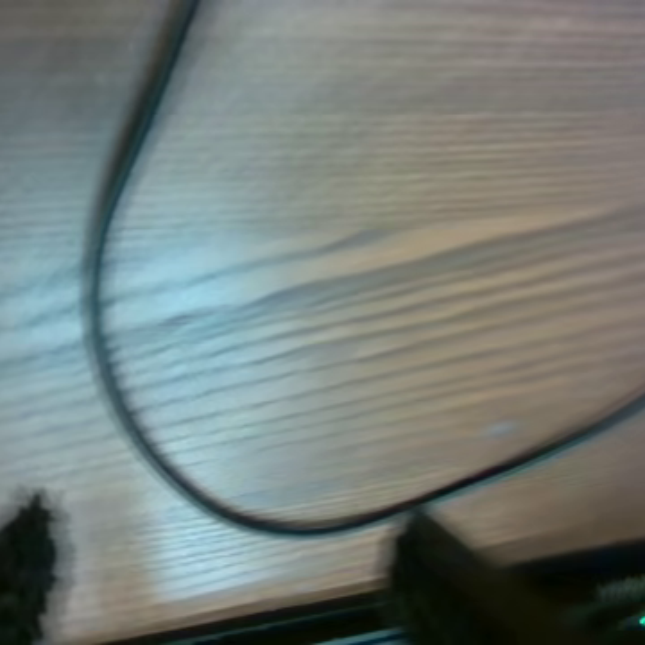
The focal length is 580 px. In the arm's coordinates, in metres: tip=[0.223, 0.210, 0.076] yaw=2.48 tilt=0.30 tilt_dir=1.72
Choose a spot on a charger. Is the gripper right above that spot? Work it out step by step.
Charger: pixel (95, 307)
Going straight down, the gripper lands at: (172, 267)
Offset right in the image ≈ -0.022 m
Offset up in the image ≈ -0.011 m
Image right, in the arm's axes = (cos(yaw), sin(yaw)) = (cos(2.48), sin(2.48)) = (-0.789, 0.614)
Image up, in the arm's axes = (-sin(yaw), cos(yaw)) = (-0.614, -0.789)
Move = offset right × image right + offset up × image up = -0.022 × (-0.789, 0.614) + (-0.011) × (-0.614, -0.789) = (0.024, -0.005) m
New position = tip + move = (0.223, 0.210) + (0.024, -0.005) = (0.247, 0.205) m
Distance to move = √(0.024² + (-0.005)²) = 0.025 m
Lined up (within 0.02 m)? 0.025 ≥ 0.02, so no
